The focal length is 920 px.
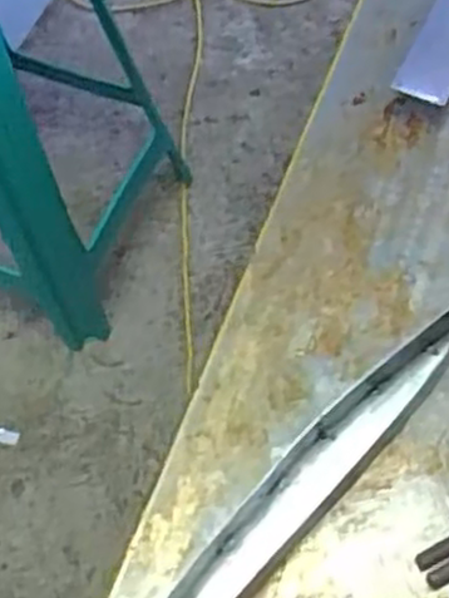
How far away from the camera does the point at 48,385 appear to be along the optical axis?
1401mm

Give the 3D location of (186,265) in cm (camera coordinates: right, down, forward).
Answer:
(-6.0, -5.4, 145.5)

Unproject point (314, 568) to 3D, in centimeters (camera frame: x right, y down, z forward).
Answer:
(5.1, 15.3, 53.1)

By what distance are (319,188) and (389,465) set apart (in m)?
0.202

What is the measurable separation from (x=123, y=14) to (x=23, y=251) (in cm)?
60.6

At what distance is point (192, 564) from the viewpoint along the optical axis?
1.749ft

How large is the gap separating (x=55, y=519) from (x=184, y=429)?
824 millimetres

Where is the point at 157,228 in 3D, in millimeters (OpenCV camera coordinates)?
(-109, -115, 1492)

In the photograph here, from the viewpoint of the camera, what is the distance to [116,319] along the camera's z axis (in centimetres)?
144.2

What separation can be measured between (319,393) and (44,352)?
0.903m

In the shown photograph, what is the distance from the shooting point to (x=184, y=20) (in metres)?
1.709

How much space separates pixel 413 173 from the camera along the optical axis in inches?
25.37

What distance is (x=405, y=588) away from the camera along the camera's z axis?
522 millimetres

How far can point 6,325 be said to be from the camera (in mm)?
1442

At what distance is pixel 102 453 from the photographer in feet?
4.491

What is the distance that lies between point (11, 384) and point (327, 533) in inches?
37.13

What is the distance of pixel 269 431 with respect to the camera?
0.571 m
